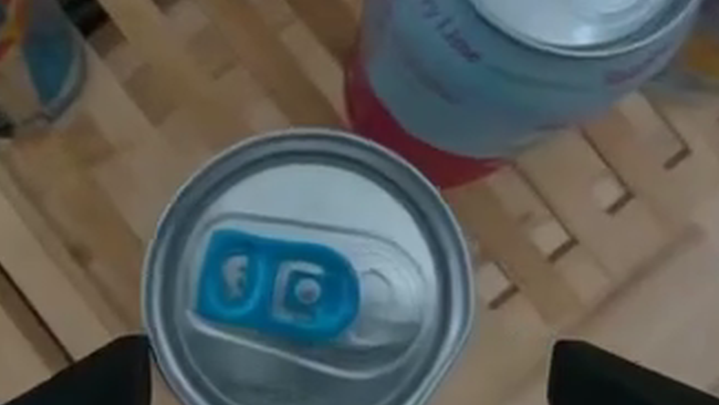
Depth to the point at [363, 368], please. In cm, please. Looks like 10.8 cm.
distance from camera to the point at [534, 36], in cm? Roughly 14.0 cm from the viewpoint.
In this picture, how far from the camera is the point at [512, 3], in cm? Its depth is about 14.0 cm.
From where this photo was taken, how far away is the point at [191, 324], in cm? Looks like 11.0 cm.
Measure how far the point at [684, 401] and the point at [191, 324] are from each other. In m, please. About 0.069 m apart.
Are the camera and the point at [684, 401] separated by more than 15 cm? No.
